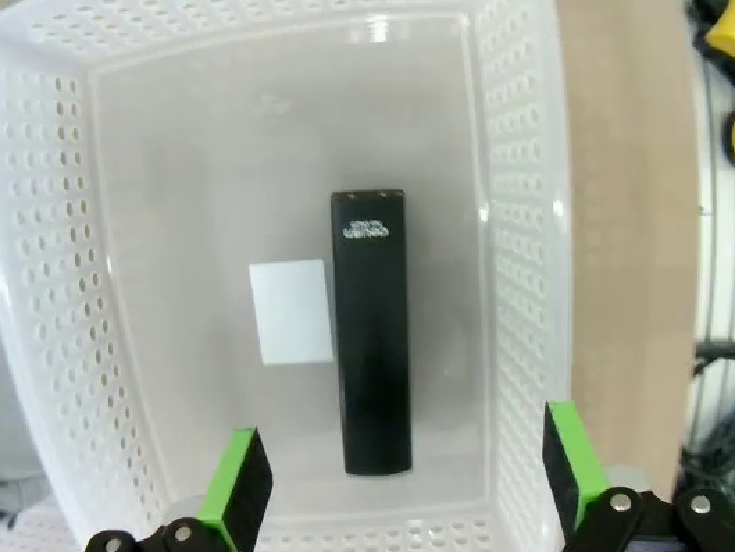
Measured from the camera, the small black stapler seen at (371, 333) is 0.192 metres away.
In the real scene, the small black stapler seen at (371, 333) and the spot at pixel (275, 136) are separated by 0.098 metres, point to point.
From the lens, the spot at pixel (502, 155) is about 0.196 metres away.
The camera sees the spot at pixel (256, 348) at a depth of 0.241 metres.
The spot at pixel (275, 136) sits 0.219 metres from the camera.
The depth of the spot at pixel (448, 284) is 0.234 metres.
